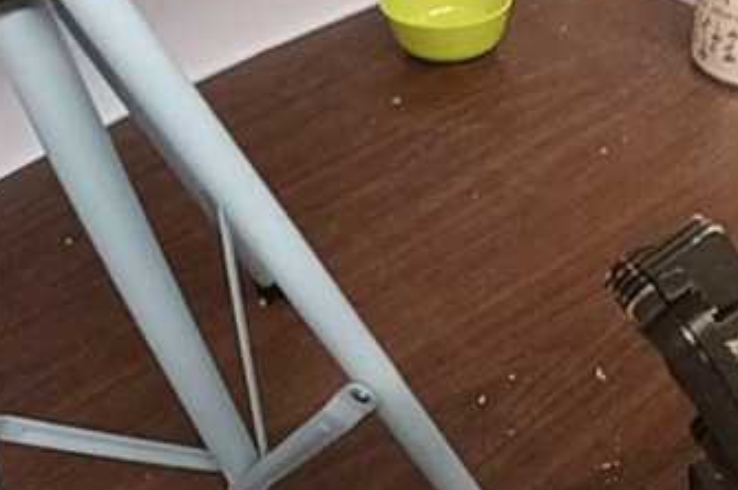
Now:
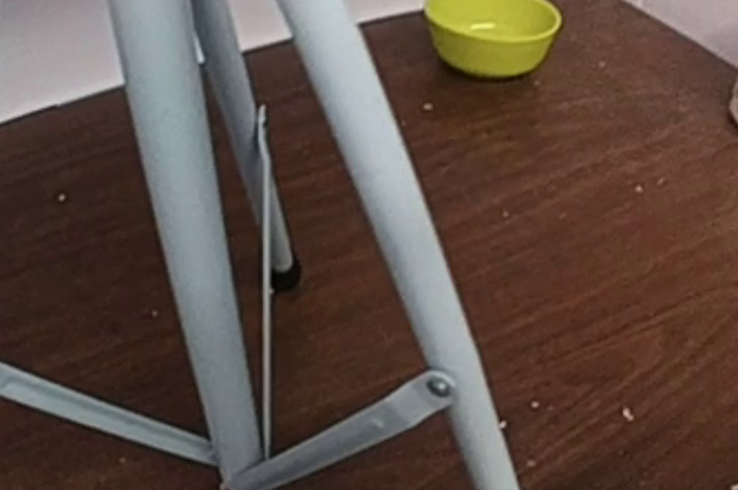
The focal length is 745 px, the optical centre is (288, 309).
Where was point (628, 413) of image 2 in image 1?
[601, 373]
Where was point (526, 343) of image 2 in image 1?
[500, 319]
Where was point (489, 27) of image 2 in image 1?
[446, 12]
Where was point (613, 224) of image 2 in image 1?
[579, 189]
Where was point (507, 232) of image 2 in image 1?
[478, 214]
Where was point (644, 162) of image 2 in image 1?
[608, 122]
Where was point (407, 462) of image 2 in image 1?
[397, 445]
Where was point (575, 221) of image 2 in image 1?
[543, 193]
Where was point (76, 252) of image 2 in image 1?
[87, 292]
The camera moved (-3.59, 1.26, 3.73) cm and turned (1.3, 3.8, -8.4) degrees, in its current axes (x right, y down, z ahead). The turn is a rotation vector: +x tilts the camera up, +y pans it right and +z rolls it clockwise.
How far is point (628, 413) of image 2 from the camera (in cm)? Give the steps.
Match in image 1: (601, 373)
Lens distortion: too large to triangulate
Depth by eye ≈ 34.8 cm
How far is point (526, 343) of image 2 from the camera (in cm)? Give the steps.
Match in image 1: (500, 319)
Lens distortion: too large to triangulate
Depth by eye ≈ 38.5 cm
